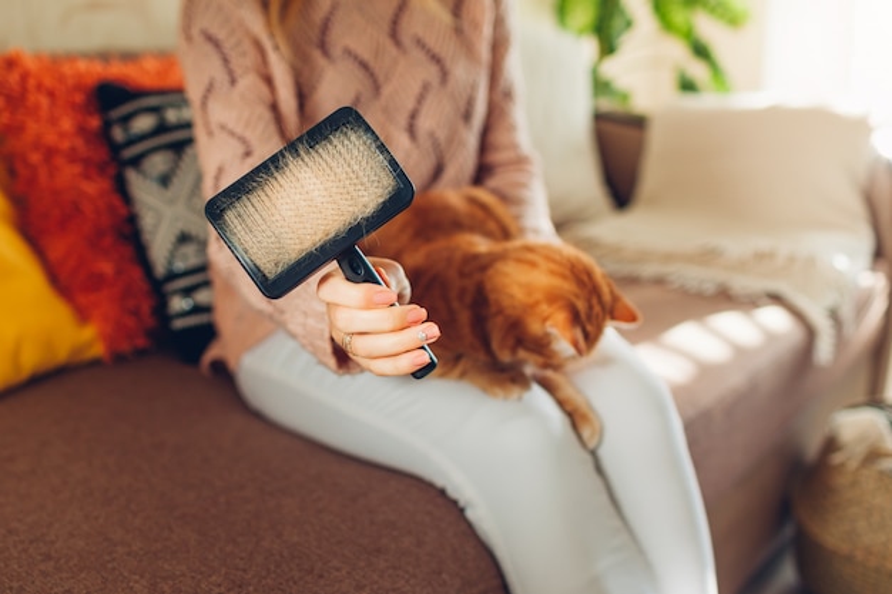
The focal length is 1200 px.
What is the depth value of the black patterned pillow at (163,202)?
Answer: 5.7 feet.
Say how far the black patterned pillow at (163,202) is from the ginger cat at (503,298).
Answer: 2.0 feet.
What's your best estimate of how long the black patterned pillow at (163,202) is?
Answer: 1.3 feet.
